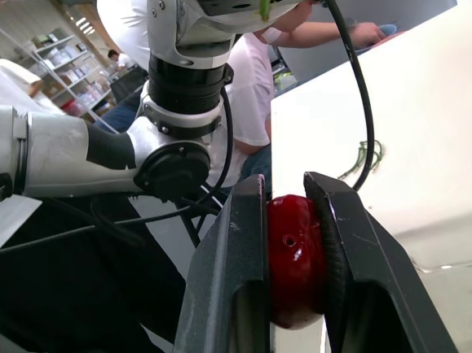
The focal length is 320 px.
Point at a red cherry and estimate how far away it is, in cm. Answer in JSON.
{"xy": [297, 259], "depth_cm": 6.8}
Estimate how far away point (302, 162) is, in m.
0.42
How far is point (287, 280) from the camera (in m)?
0.07
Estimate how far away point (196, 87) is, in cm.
23.6
